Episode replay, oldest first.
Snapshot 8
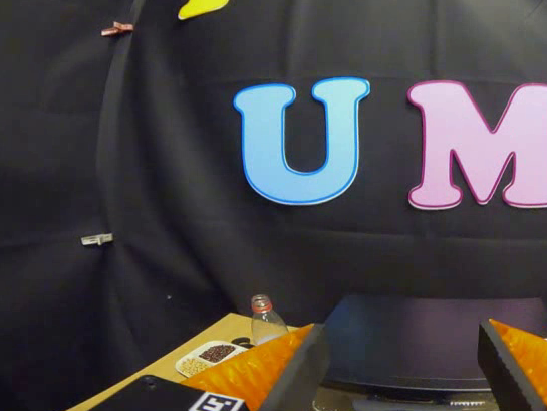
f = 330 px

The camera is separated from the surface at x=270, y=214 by 79.7 cm.
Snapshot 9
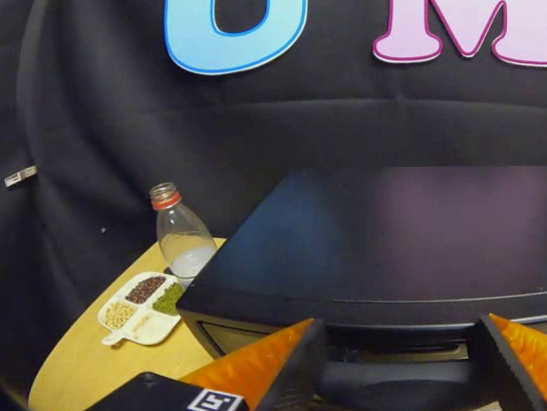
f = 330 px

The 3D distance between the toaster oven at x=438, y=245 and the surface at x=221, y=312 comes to 13.9 cm.
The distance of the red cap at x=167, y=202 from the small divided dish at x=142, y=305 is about 26.8 cm.
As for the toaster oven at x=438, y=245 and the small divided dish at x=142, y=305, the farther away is the small divided dish.
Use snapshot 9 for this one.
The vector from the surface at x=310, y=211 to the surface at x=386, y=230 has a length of 7.1 cm.
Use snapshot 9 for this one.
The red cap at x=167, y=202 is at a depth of 33.1 cm.
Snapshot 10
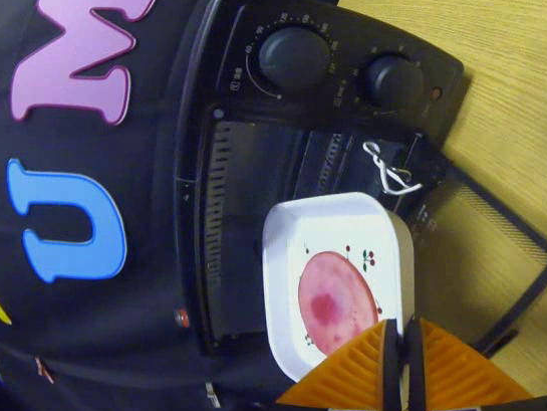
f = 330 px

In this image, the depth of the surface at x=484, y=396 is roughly 6.7 cm.
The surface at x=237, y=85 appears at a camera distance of 16.4 cm.
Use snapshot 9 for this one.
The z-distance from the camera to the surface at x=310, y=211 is 26.6 cm.
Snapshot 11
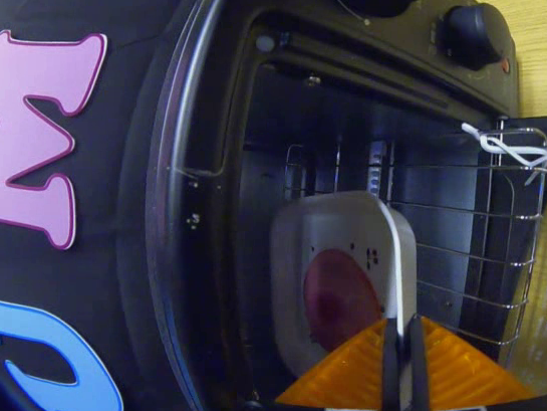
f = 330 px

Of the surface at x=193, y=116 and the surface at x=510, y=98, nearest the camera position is the surface at x=193, y=116.
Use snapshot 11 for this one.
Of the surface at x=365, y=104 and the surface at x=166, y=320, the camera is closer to the surface at x=166, y=320.
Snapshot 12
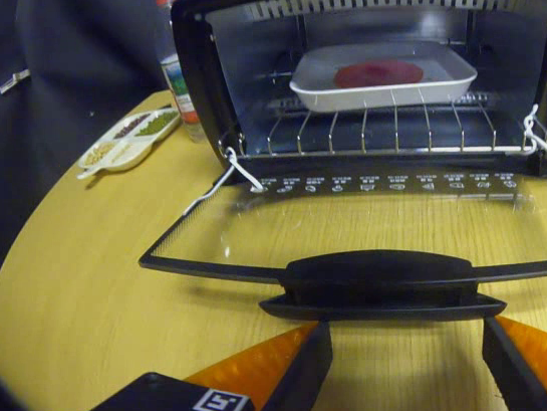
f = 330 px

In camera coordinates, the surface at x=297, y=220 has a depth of 27.2 cm.
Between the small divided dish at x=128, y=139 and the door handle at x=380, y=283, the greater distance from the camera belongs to the small divided dish.
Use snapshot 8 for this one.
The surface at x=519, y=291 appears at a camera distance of 57.5 cm.
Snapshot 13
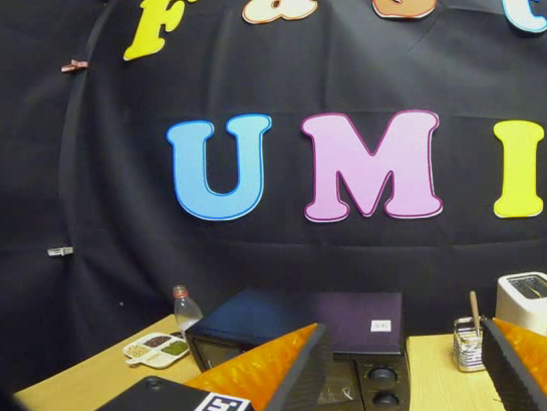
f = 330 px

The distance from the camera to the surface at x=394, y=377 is 35.1 cm.
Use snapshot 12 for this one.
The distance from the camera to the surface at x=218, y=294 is 24.6 cm.
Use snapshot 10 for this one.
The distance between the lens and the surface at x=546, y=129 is 15.1 cm.
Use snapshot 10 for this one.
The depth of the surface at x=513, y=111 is 17.4 cm.
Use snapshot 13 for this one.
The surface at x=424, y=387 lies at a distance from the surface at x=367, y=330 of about 22.3 cm.
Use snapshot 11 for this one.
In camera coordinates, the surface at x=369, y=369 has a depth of 9.9 cm.
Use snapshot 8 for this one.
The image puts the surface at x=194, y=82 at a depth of 85.3 cm.
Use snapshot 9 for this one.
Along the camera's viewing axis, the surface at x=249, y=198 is 65.6 cm out.
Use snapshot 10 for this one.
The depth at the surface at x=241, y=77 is 16.2 cm.
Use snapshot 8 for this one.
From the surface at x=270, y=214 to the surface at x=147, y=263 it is 50.6 cm.
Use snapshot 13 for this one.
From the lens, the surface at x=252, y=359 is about 11.9 cm away.
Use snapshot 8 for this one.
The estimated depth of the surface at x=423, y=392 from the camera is 25.8 cm.
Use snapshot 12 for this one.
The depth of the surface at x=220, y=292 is 24.5 cm.
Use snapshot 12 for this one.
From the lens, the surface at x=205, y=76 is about 23.0 cm away.
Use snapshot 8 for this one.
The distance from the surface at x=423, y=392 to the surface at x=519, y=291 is 51.9 cm.
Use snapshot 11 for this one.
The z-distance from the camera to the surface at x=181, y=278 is 8.3 cm.
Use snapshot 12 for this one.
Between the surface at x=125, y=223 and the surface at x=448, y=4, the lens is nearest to the surface at x=448, y=4.
